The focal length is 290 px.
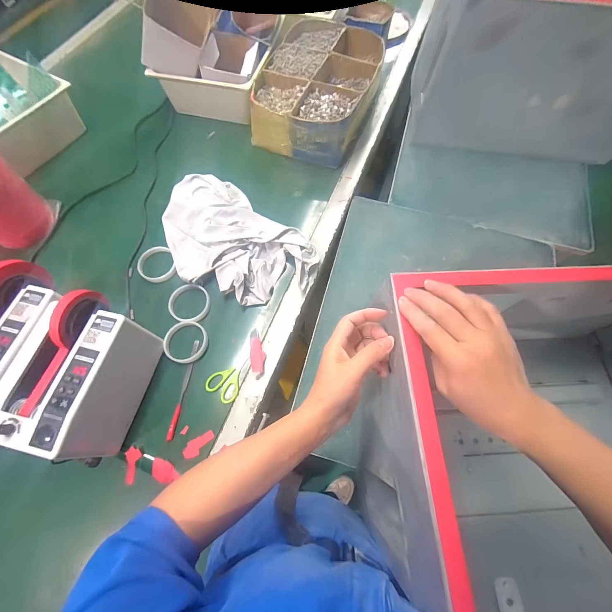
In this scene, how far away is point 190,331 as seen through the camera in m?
0.583

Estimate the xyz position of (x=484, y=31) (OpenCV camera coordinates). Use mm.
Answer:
(357, -548, 575)

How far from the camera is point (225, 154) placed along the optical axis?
794 millimetres

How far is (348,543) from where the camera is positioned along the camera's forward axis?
35.0 cm

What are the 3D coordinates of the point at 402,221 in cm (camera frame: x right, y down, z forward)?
(23.9, -20.8, 71.0)

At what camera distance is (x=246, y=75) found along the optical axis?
73.6cm

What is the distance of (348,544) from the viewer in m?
0.348

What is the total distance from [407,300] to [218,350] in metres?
0.417

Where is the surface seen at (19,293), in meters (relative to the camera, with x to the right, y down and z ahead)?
(-0.470, -0.021, 0.471)

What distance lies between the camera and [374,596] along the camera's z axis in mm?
211

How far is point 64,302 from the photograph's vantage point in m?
0.437

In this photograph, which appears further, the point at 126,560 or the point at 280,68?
the point at 280,68

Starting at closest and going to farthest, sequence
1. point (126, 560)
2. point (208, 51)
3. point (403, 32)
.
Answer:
point (126, 560) → point (208, 51) → point (403, 32)

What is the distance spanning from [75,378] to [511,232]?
36.54 inches

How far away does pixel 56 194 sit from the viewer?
715 millimetres

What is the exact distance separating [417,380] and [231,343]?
41.3 centimetres

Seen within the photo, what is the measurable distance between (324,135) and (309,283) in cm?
36.4

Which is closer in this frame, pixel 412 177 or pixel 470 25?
pixel 470 25

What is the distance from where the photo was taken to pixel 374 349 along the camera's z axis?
0.886ft

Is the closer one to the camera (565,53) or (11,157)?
(565,53)

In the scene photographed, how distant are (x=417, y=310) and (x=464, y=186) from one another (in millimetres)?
637

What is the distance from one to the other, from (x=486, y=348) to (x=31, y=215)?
0.910m

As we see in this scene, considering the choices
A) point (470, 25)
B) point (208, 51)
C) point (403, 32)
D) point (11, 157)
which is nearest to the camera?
point (470, 25)
